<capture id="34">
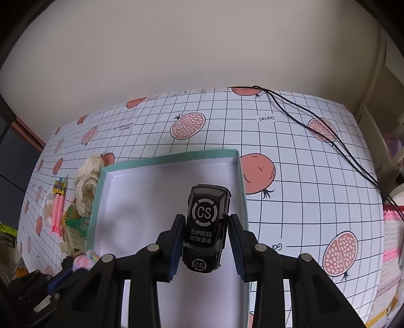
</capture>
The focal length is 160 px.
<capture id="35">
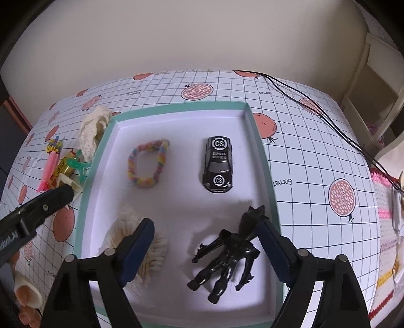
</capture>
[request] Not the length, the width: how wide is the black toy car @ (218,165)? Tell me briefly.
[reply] Looks like 3.2 centimeters.
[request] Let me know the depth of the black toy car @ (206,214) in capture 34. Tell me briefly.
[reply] Around 10.1 centimeters.
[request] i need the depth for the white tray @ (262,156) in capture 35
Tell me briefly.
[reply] 18.1 centimeters.
